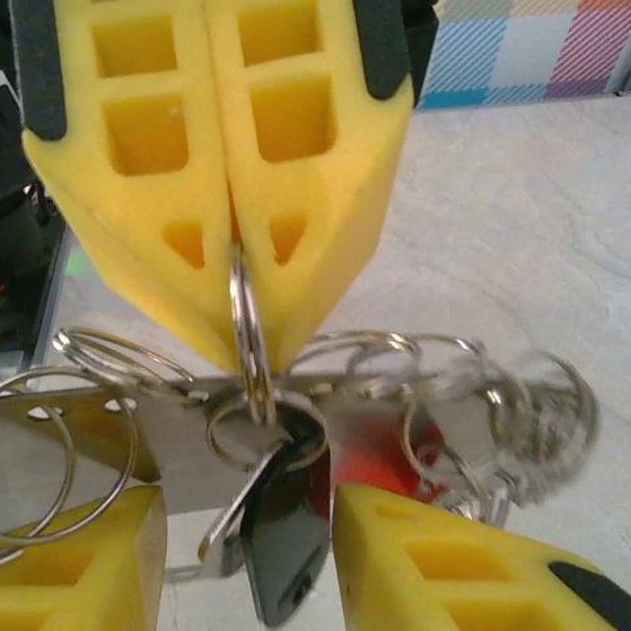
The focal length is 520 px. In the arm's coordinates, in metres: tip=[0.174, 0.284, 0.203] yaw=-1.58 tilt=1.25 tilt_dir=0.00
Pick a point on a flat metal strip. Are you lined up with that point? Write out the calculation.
Flat metal strip: pixel (157, 414)
Going straight down, the gripper lands at: (249, 512)
Gap right in the image ≈ -0.014 m
Gap up in the image ≈ 0.005 m
Image right, in the arm's axes = (cos(yaw), sin(yaw)) = (cos(-1.58), sin(-1.58)) = (-0.009, -1.000)
Image up, in the arm's axes = (-sin(yaw), cos(yaw)) = (1.000, -0.009)
Move = gap right × image right + gap up × image up = -0.014 × (-0.009, -1.000) + 0.005 × (1.000, -0.009) = (0.005, 0.014) m
Target = tip + move = (0.174, 0.284) + (0.005, 0.014) = (0.179, 0.298) m
Distance to move = √(0.005² + 0.014²) = 0.015 m
Lined up (within 0.02 m)? 0.015 < 0.02, so yes
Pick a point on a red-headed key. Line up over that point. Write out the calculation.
Red-headed key: pixel (368, 477)
Going straight down, the gripper lands at: (249, 512)
Gap right in the image ≈ 0.022 m
Gap up in the image ≈ 0.005 m
Image right, in the arm's axes = (cos(yaw), sin(yaw)) = (cos(-1.58), sin(-1.58)) = (-0.009, -1.000)
Image up, in the arm's axes = (-sin(yaw), cos(yaw)) = (1.000, -0.009)
Move = gap right × image right + gap up × image up = 0.022 × (-0.009, -1.000) + 0.005 × (1.000, -0.009) = (0.005, -0.022) m
Target = tip + move = (0.174, 0.284) + (0.005, -0.022) = (0.179, 0.262) m
Distance to move = √(0.005² + (-0.022)²) = 0.023 m
Lined up already (within 0.02 m)? 0.023 ≥ 0.02, so no
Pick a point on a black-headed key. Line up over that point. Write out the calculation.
Black-headed key: pixel (287, 527)
Going straight down, the gripper lands at: (249, 512)
Gap right in the image ≈ 0.007 m
Gap up in the image ≈ -0.005 m
Image right, in the arm's axes = (cos(yaw), sin(yaw)) = (cos(-1.58), sin(-1.58)) = (-0.009, -1.000)
Image up, in the arm's axes = (-sin(yaw), cos(yaw)) = (1.000, -0.009)
Move = gap right × image right + gap up × image up = 0.007 × (-0.009, -1.000) + (-0.005) × (1.000, -0.009) = (-0.005, -0.007) m
Target = tip + move = (0.174, 0.284) + (-0.005, -0.007) = (0.169, 0.277) m
Distance to move = √((-0.005)² + (-0.007)²) = 0.009 m
Lined up already (within 0.02 m)? 0.009 < 0.02, so yes
